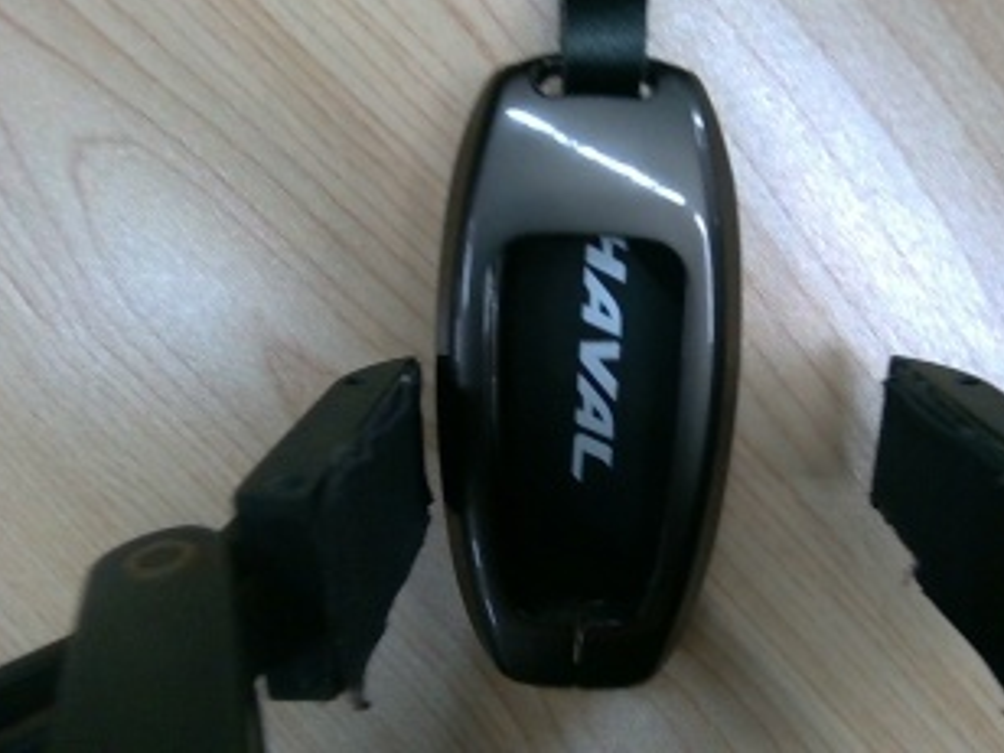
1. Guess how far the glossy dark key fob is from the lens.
About 101 millimeters
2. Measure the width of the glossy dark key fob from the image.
About 39 millimeters
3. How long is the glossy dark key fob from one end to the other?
About 82 millimeters
